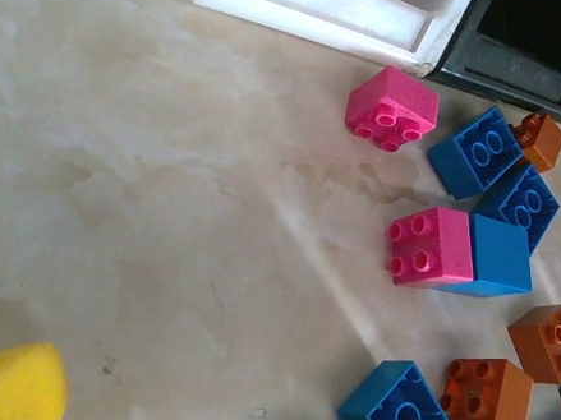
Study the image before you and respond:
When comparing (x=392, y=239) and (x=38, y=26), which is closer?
(x=38, y=26)

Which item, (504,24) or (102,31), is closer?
(102,31)

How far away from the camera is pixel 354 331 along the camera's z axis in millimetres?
219

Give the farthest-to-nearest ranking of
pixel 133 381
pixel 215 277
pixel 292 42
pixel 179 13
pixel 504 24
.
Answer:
1. pixel 504 24
2. pixel 292 42
3. pixel 179 13
4. pixel 215 277
5. pixel 133 381

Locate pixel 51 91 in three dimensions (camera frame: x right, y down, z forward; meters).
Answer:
(-0.081, -0.042, 0.182)

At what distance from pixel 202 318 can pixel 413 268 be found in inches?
3.80

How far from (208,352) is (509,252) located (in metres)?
0.147

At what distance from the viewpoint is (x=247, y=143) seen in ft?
0.707

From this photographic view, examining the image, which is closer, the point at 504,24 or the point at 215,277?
the point at 215,277

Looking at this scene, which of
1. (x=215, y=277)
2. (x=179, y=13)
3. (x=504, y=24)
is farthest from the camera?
(x=504, y=24)

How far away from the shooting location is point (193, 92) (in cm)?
20.9

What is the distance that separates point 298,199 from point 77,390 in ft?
0.363

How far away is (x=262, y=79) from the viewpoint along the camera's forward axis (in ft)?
0.746

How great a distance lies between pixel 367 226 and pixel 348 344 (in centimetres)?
5.5

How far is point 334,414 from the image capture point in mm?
205

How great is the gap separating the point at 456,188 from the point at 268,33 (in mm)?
124

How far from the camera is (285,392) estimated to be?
0.647ft

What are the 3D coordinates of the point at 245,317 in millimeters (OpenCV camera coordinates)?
(-13, 41, 197)

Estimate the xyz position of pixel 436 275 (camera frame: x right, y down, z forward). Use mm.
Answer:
(67, 28, 213)

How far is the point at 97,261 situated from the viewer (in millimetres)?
176

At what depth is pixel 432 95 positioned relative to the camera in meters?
0.234

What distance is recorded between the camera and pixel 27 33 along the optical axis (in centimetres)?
18.2
